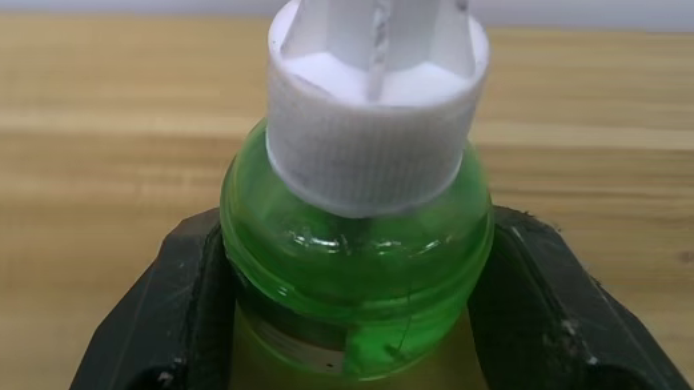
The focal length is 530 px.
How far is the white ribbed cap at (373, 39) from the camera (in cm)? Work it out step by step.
Physical size ~ 2.3 cm
Edges: (269, 39), (485, 39)
Size in pixels = 485 - 269 = 216 px
Depth = focal length * physical size / size in pixels = 530 * 2.3 / 216 = 5.6 cm
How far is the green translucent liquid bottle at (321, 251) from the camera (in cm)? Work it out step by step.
Physical size ~ 3.5 cm
Edges: (224, 241), (481, 270)
Size in pixels = sqrt((481 - 224)**2 + (270 - 241)**2) = 259 px
Depth = focal length * physical size / size in pixels = 530 * 3.5 / 259 = 7.2 cm
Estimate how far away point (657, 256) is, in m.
0.11
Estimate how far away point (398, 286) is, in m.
0.07
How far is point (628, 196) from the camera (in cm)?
11.6
